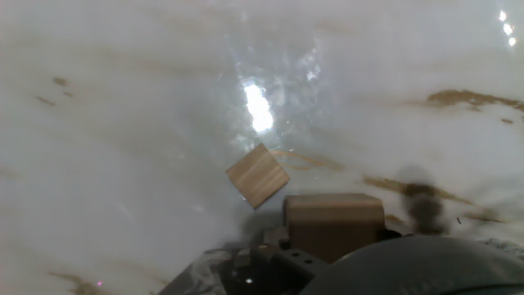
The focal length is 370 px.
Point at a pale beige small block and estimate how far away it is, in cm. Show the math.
Location: (257, 175)
Edges: (243, 158), (272, 194)
Apparent size = sqrt((272 - 243)^2 + (194 - 158)^2) = 46 px
Real size: about 2.9 cm
Depth = focal length * real size / apparent size = 370 * 2.9 / 46 = 23.3 cm
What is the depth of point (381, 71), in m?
0.26
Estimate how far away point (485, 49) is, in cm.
26.6
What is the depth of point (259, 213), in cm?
26.0
